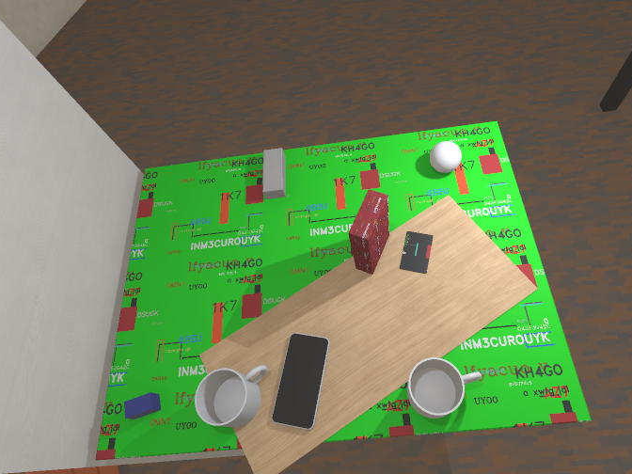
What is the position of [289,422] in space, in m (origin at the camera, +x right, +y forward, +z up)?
(-0.045, 0.724, -0.321)

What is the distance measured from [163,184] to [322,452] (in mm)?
1134

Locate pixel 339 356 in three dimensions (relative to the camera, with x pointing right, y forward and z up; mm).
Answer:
(43, 766, -220)

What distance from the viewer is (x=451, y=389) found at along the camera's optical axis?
27.73 inches

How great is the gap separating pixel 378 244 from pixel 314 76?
1894 millimetres

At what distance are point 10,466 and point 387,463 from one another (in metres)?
1.216

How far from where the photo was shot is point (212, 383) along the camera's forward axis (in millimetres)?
742

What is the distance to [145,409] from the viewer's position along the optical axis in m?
0.757

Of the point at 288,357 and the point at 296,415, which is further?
the point at 288,357

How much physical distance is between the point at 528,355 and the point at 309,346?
387mm

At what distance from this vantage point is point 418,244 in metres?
0.836

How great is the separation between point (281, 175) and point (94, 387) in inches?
21.98

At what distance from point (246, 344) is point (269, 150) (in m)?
0.437

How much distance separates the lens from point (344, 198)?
3.009ft

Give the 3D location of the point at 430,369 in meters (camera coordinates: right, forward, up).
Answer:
(0.202, 0.725, -0.233)

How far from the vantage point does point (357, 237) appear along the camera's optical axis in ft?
2.278

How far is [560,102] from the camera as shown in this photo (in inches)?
80.93

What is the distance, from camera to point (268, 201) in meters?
0.947

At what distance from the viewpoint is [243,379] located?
0.700m

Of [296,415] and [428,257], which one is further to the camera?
[428,257]
